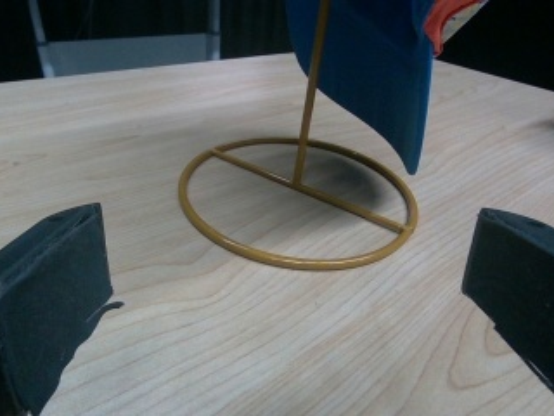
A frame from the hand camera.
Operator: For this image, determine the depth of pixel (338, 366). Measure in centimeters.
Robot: 15.4 cm.
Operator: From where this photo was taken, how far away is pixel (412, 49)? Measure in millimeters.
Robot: 188 mm.
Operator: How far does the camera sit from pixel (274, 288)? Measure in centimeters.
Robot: 18.6 cm.
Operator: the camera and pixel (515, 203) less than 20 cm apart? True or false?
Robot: False.
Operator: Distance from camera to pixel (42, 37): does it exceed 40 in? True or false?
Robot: True.
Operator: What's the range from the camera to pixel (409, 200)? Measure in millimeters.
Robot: 264 mm.
